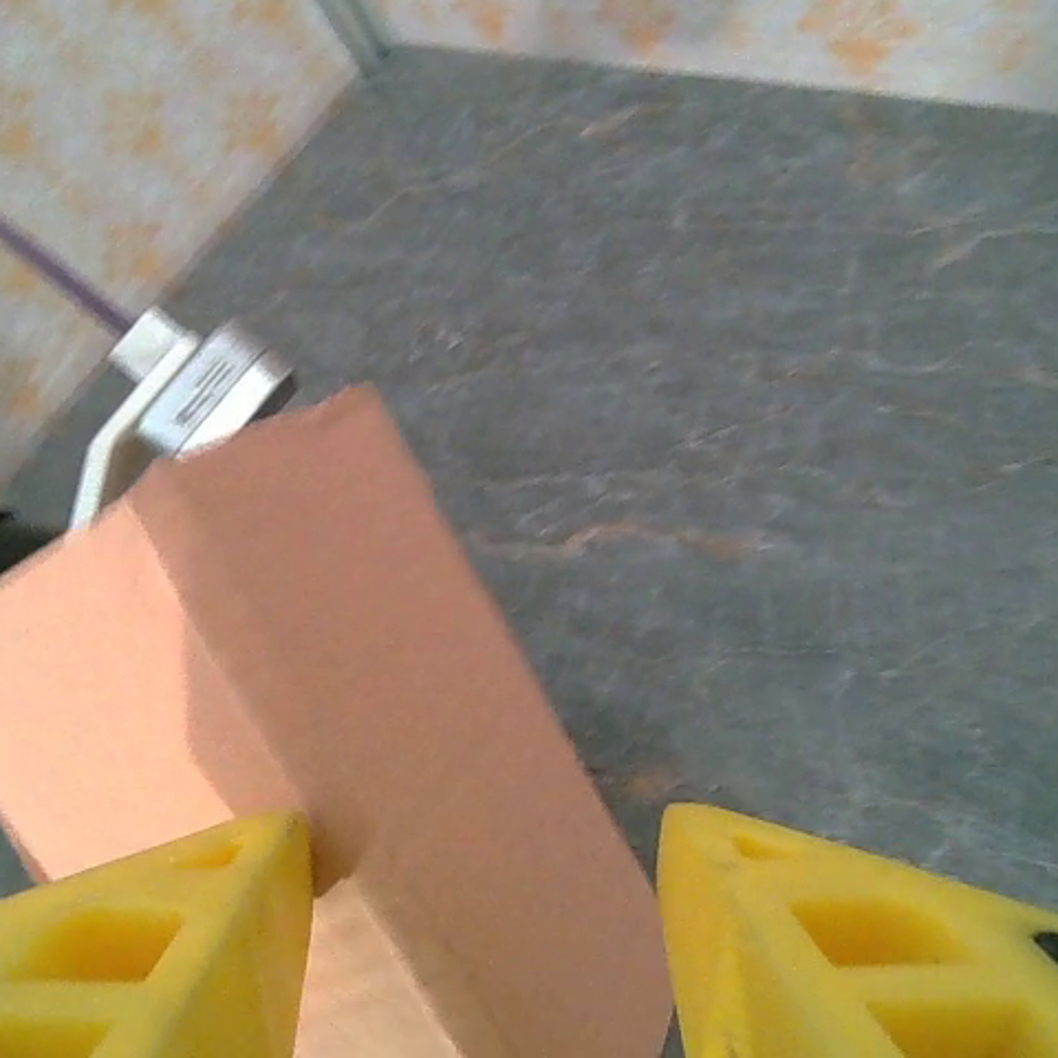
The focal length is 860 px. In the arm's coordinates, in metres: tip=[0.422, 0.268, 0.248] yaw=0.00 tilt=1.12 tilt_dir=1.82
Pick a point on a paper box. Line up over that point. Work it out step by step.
Paper box: pixel (272, 633)
Spot straight below the gripper: (611, 913)
Error right in the picture ≈ -0.016 m
Error up in the picture ≈ 0.020 m
Picture right, in the arm's axes = (cos(yaw), sin(yaw)) = (cos(0.00), sin(0.00)) = (1.000, 0.000)
Picture up, in the arm's axes = (-sin(yaw), cos(yaw)) = (0.000, 1.000)
Move = error right × picture right + error up × picture up = -0.016 × (1.000, 0.000) + 0.020 × (0.000, 1.000) = (-0.016, 0.020) m
Goal = tip + move = (0.422, 0.268) + (-0.016, 0.020) = (0.406, 0.288) m
Length of the move = √((-0.016)² + 0.020²) = 0.026 m
Lined up to begin with (within 0.02 m)? 0.026 ≥ 0.02, so no
